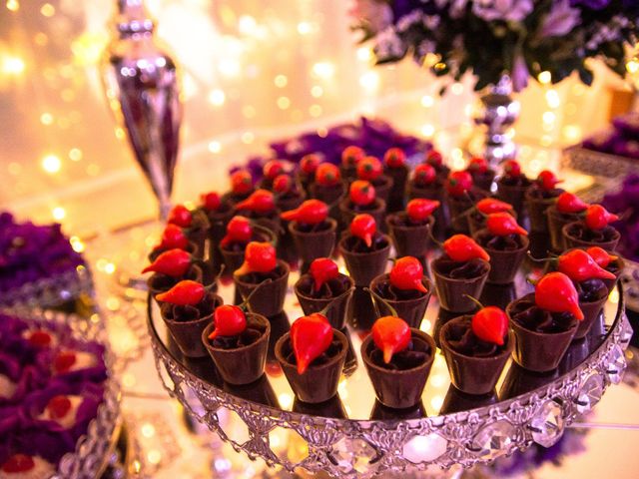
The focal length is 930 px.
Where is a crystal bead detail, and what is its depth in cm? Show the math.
Pixel: (547, 424)
Endpoints: (542, 445), (553, 400)
Apparent size = sqrt((553 - 542)^2 + (445 - 400)^2) = 46 px
Actual size ≈ 1.9 cm
Depth = focal length * actual size / apparent size = 930 * 1.9 / 46 = 38.4 cm
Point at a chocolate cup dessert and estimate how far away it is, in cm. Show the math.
Pixel: (540, 337)
Endpoints: (520, 298), (555, 367)
Apparent size = sqrt((555 - 520)^2 + (367 - 298)^2) = 77 px
Actual size ≈ 3.3 cm
Depth = focal length * actual size / apparent size = 930 * 3.3 / 77 = 39.9 cm
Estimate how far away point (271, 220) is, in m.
0.52
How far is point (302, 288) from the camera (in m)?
0.44
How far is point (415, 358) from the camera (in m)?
0.38
